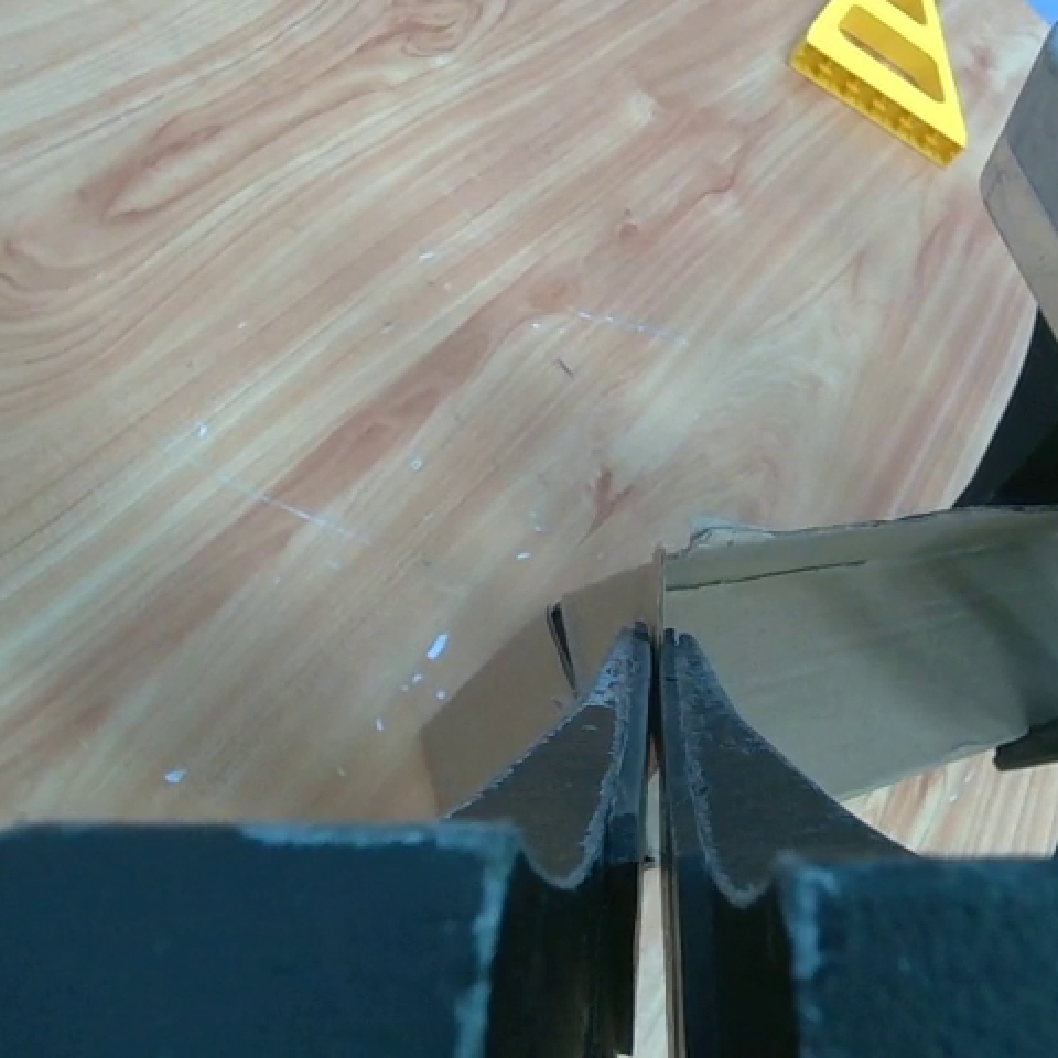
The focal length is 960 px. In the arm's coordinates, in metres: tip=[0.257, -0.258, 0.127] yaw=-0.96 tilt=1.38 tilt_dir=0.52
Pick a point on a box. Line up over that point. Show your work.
Box: pixel (904, 638)
Going straight down, the gripper lands at: (457, 793)
Gap right in the picture ≈ 0.071 m
Gap up in the picture ≈ 0.023 m
Picture right, in the arm's axes = (cos(yaw), sin(yaw)) = (cos(-0.96), sin(-0.96)) = (0.574, -0.819)
Picture up, in the arm's axes = (-sin(yaw), cos(yaw)) = (0.819, 0.574)
Move = gap right · picture right + gap up · picture up = 0.071 · (0.574, -0.819) + 0.023 · (0.819, 0.574) = (0.060, -0.045) m
Target = tip + move = (0.257, -0.258) + (0.060, -0.045) = (0.317, -0.303) m
Length of the move = √(0.060² + (-0.045)²) = 0.075 m
Lined up already (within 0.02 m)? 0.075 ≥ 0.02, so no
